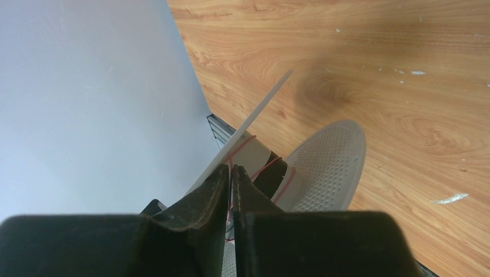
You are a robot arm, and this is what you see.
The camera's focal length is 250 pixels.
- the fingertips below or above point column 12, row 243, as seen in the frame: above
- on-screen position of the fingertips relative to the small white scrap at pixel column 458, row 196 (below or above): above
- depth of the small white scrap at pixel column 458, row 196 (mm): 185
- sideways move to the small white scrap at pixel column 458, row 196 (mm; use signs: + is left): -169
